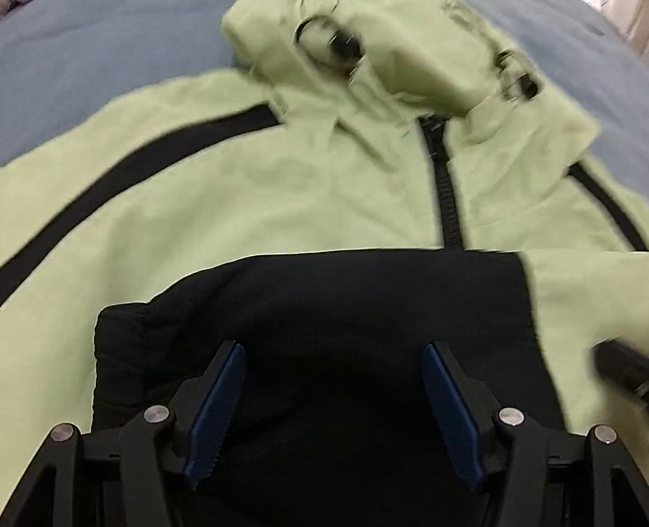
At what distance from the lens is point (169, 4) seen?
0.798ft

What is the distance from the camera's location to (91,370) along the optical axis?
0.109m

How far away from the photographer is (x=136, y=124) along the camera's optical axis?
0.523 ft

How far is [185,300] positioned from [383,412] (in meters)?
0.080

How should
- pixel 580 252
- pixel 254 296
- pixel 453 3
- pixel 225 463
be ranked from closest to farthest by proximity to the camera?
pixel 225 463
pixel 254 296
pixel 580 252
pixel 453 3

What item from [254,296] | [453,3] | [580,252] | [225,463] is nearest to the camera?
[225,463]

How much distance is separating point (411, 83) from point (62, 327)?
8.44 inches

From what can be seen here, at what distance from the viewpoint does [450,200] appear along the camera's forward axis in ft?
0.538

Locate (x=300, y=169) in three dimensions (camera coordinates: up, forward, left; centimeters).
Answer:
(4.5, 16.1, 1.1)

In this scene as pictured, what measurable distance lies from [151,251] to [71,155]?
0.307 feet

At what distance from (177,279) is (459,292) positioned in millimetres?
113

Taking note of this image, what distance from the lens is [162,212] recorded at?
13.9 cm

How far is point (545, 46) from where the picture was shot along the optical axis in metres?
0.286

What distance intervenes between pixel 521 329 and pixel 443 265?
4.3cm

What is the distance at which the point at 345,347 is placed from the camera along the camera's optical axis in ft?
0.384

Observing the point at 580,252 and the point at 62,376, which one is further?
the point at 580,252

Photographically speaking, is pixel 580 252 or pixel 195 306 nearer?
pixel 195 306

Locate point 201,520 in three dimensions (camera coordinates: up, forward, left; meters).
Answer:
(-0.088, 0.089, 0.042)

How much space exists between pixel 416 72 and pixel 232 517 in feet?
0.742

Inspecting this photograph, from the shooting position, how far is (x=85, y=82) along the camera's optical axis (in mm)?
190

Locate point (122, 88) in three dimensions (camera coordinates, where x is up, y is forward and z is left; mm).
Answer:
(121, 186, 140)

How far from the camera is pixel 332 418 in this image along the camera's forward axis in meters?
0.109

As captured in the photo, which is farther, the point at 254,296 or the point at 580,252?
the point at 580,252
